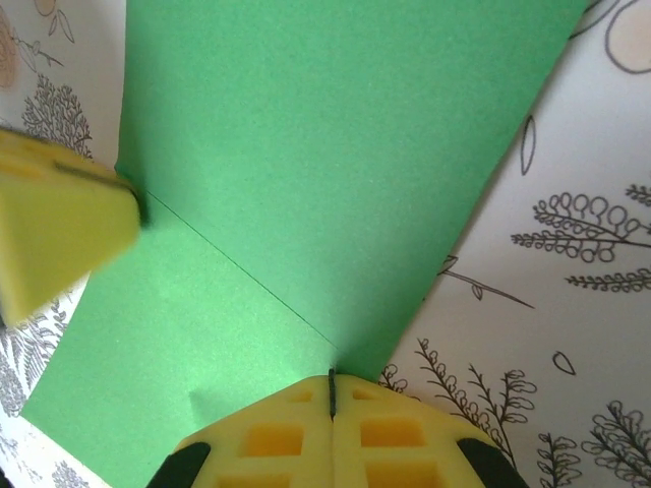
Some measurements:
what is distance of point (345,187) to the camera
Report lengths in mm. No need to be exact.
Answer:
approx. 79 millimeters
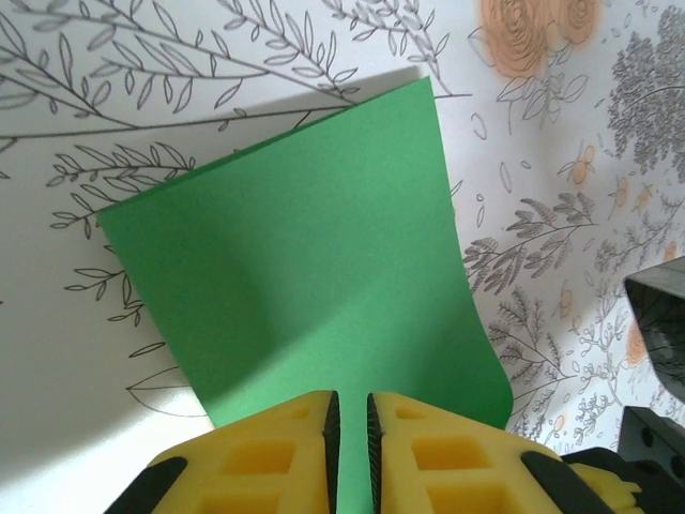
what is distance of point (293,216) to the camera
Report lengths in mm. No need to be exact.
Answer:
approx. 108 millimeters
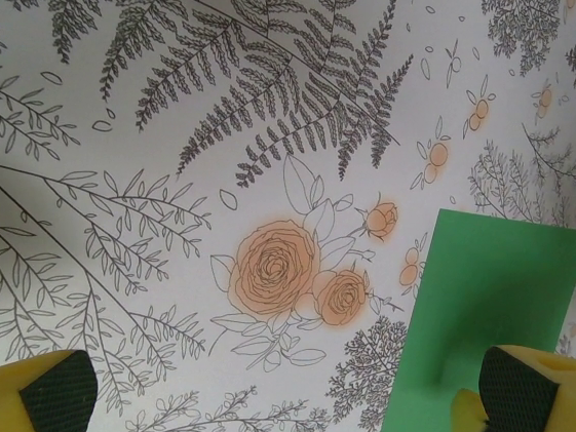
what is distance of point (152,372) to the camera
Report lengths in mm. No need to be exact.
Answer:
approx. 139 millimeters
